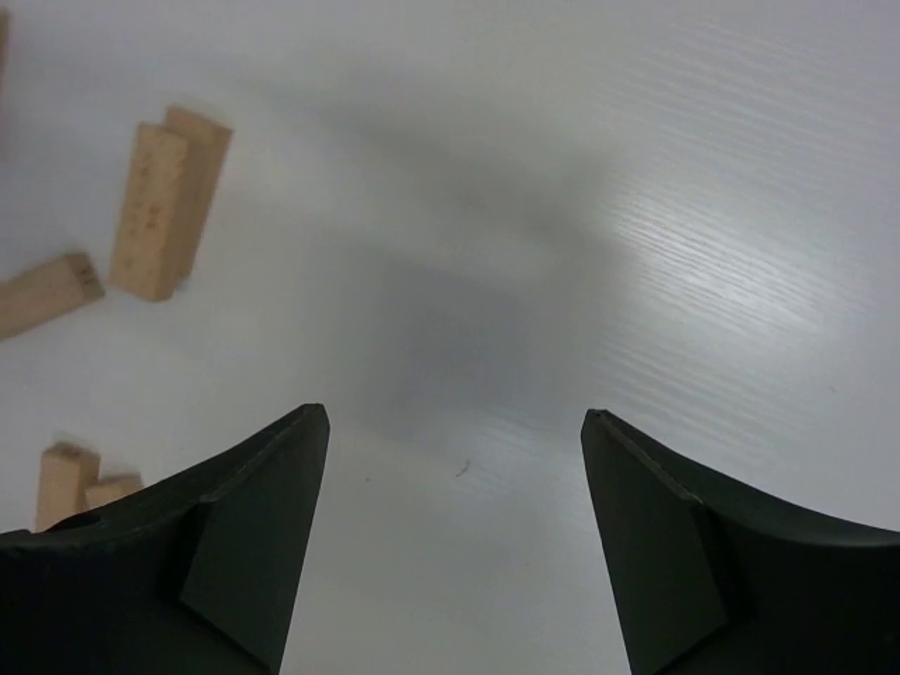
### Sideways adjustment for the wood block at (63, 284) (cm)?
Looks like 19.4 cm to the left.

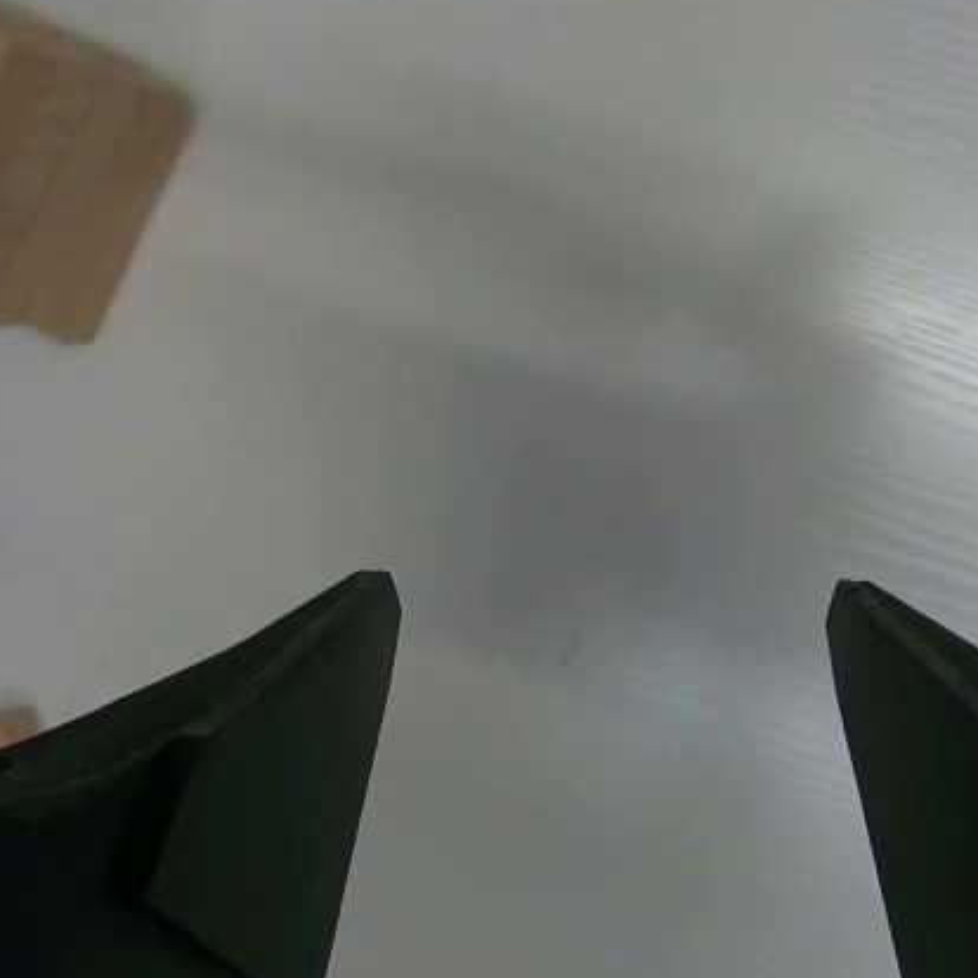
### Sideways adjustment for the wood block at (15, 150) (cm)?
Looks like 13.6 cm to the left.

